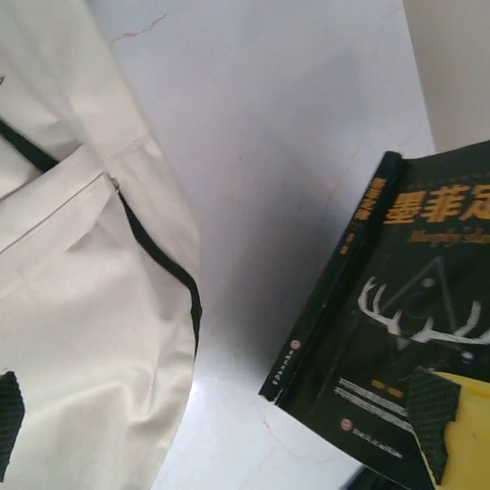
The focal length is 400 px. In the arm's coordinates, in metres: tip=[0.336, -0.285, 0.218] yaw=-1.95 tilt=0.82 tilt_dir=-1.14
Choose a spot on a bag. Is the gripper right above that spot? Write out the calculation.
Bag: pixel (3, 256)
Going straight down, the gripper lands at: (48, 336)
Error right in the image ~ -0.025 m
Error up in the image ~ 0.041 m
Image right, in the arm's axes = (cos(yaw), sin(yaw)) = (cos(-1.95), sin(-1.95)) = (-0.370, -0.929)
Image up, in the arm's axes = (-sin(yaw), cos(yaw)) = (0.929, -0.370)
Move = error right * image right + error up * image up = -0.025 * (-0.370, -0.929) + 0.041 * (0.929, -0.370) = (0.047, 0.008) m
New position = tip + move = (0.336, -0.285) + (0.047, 0.008) = (0.383, -0.277) m
Length of the move = sqrt(0.047**2 + 0.008**2) = 0.048 m
Lined up (within 0.02 m)? 0.048 >= 0.02, so no
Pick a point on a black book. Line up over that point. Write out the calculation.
Black book: pixel (421, 307)
Going straight down, the gripper lands at: (48, 336)
Error right in the image ~ 0.174 m
Error up in the image ~ 0.012 m
Image right, in the arm's axes = (cos(yaw), sin(yaw)) = (cos(-1.95), sin(-1.95)) = (-0.370, -0.929)
Image up, in the arm's axes = (-sin(yaw), cos(yaw)) = (0.929, -0.370)
Move = error right * image right + error up * image up = 0.174 * (-0.370, -0.929) + 0.012 * (0.929, -0.370) = (-0.053, -0.166) m
New position = tip + move = (0.336, -0.285) + (-0.053, -0.166) = (0.283, -0.451) m
Length of the move = sqrt((-0.053)**2 + (-0.166)**2) = 0.174 m
Already lined up (within 0.02 m)? 0.174 >= 0.02, so no
